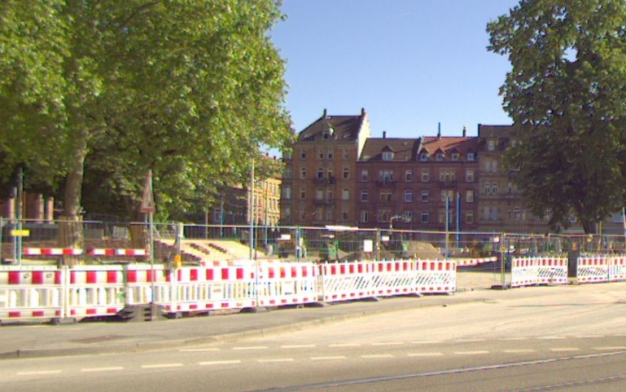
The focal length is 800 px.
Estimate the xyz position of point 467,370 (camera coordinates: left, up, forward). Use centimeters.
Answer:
(-170, -184, 861)

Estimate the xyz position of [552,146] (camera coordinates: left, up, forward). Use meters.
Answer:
(-16.62, 3.38, 54.00)

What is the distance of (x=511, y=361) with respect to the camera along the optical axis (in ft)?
30.9

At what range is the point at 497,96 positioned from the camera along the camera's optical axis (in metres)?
60.2

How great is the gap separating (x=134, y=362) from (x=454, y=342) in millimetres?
4398

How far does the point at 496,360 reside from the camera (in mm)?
9379

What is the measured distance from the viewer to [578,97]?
49.4 meters

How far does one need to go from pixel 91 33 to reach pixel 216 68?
6945 millimetres

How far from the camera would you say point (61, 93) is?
28.1 meters

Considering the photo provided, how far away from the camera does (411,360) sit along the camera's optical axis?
953 centimetres

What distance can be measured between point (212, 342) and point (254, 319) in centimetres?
301

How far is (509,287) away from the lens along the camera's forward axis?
2610 cm

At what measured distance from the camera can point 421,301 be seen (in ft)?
67.2

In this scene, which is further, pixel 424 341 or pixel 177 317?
pixel 177 317

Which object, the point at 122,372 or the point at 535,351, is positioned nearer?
the point at 122,372

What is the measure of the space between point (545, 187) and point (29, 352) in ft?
173

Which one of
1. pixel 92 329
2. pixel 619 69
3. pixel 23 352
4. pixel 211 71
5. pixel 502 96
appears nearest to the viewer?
pixel 23 352

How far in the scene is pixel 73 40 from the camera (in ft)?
94.6

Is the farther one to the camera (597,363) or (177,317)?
(177,317)

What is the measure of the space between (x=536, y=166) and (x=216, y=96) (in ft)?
94.6

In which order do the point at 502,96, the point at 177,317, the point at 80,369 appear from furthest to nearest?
1. the point at 502,96
2. the point at 177,317
3. the point at 80,369

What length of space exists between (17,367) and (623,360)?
23.3ft

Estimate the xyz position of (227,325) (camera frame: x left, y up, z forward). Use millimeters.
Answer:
(1369, -2083, 13766)
